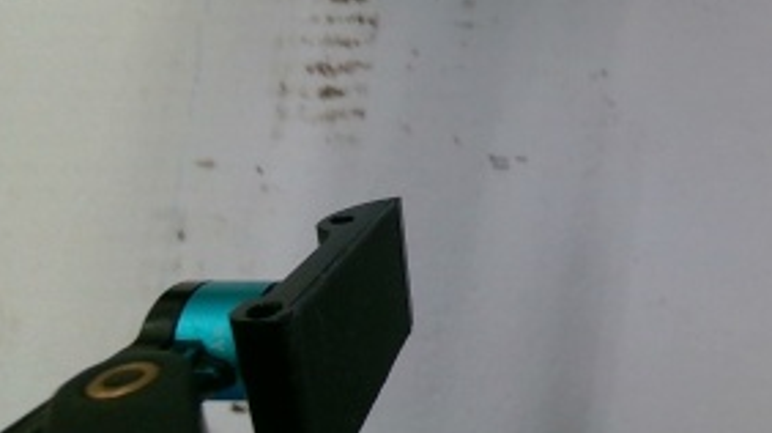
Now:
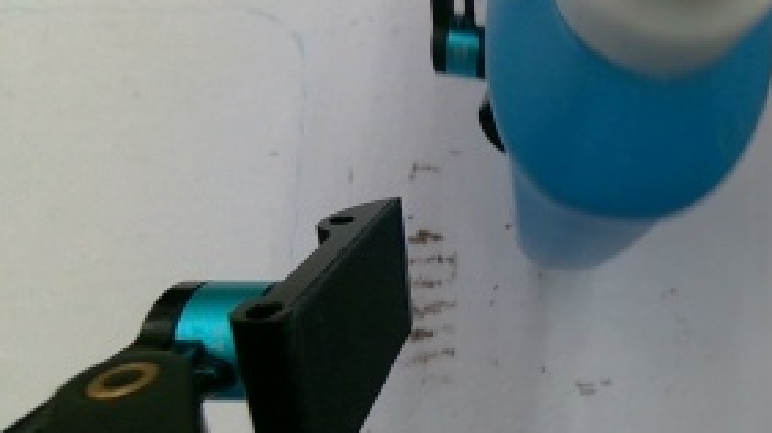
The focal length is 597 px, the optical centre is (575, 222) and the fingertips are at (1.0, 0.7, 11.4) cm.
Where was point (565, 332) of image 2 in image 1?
[484, 105]
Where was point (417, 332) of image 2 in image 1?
[330, 92]
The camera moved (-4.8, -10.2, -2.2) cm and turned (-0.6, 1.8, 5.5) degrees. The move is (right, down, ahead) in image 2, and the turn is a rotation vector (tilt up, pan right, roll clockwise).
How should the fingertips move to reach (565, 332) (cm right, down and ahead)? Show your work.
In image 1: (484, 105)
Lens distortion: small
Corrected for the turn = (484, 105) rotated by (0.6, -1.8, -5.5) degrees = (453, 108)
Disparity in y = 108 - 332 = -224 px
Pixels from centre = 108 - 222 = -114 px
Depth = (focal length * move down - pixels from centre * move ahead) / disparity = (597 * (-10.2) - (-114) * (-2.2)) / (-224) = (-6089.4 - 250.8) / (-224) = -6340.2 / (-224) = 28.3 cm
Right of the camera = (x - centre x) * depth / focal length = (565 - 575) * 28.3 / 597 = -0.5 cm
Down from the camera = (y - centre y) * depth / focal length = (332 - 222) * 28.3 / 597 = 5.2 cm
Offset = (right, down, depth) - fingertips = (-0.5, 5.2, 28.3) - (1.0, 0.7, 11.4) = (-1.5, 4.5, 16.9) cm
Would the fingertips close on that exact spot? no
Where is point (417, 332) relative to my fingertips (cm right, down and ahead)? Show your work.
In image 1: (330, 92)
Lens distortion: small
Corrected for the turn = (330, 92) rotated by (0.6, -1.8, -5.5) degrees = (295, 109)
Disparity in y = 109 - 332 = -223 px
Pixels from centre = 109 - 222 = -113 px
Depth = (focal length * move down - pixels from centre * move ahead) / disparity = (597 * (-10.2) - (-113) * (-2.2)) / (-223) = (-6089.4 - 248.6) / (-223) = -6338 / (-223) = 28.4 cm
Right of the camera = (x - centre x) * depth / focal length = (417 - 575) * 28.4 / 597 = -7.5 cm
Down from the camera = (y - centre y) * depth / focal length = (332 - 222) * 28.4 / 597 = 5.2 cm
Offset = (right, down, depth) - fingertips = (-7.5, 5.2, 28.4) - (1.0, 0.7, 11.4) = (-8.5, 4.5, 17.0) cm
Would the fingertips close on that exact spot? no
